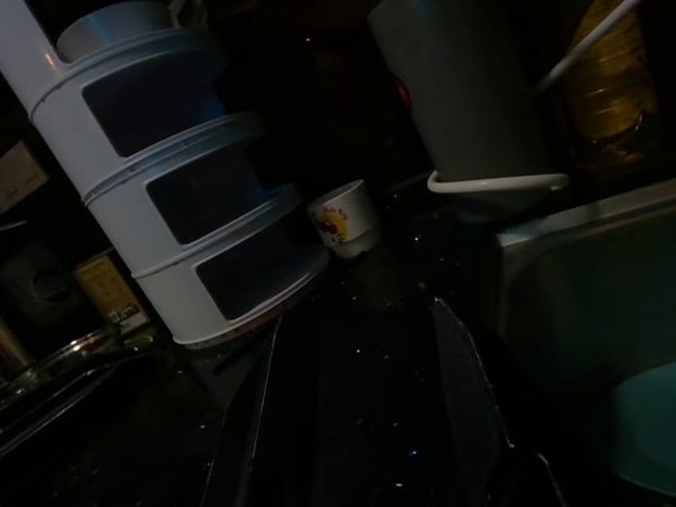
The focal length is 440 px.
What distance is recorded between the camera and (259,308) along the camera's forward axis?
1.666ft

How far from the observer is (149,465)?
0.339 meters

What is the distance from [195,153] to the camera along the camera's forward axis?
468 millimetres

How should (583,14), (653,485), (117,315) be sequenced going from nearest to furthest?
(653,485) → (583,14) → (117,315)

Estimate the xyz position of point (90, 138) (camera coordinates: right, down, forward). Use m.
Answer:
(-0.255, -0.119, 0.450)

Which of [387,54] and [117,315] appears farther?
[117,315]

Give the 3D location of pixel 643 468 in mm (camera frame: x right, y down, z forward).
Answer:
(257, 181, 370)

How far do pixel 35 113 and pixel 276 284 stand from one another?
0.320 meters

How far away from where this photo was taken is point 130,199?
1.539 feet

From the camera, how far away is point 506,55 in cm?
40.1

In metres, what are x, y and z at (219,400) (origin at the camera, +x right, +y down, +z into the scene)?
(-0.104, 0.128, 0.385)

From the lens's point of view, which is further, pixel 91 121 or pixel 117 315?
pixel 117 315

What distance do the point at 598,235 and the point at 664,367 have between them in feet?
0.511

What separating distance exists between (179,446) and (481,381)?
33.2 cm

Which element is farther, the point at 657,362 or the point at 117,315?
the point at 117,315

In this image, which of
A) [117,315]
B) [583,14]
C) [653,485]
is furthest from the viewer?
[117,315]

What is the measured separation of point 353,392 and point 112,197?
13.77 inches

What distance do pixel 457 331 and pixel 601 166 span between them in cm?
45.4

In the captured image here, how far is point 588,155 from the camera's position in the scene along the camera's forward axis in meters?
0.465

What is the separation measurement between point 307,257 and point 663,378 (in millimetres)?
417

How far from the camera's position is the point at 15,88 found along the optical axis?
464 millimetres

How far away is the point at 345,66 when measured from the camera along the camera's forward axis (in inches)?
23.07

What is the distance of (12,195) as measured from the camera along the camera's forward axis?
3.004 feet
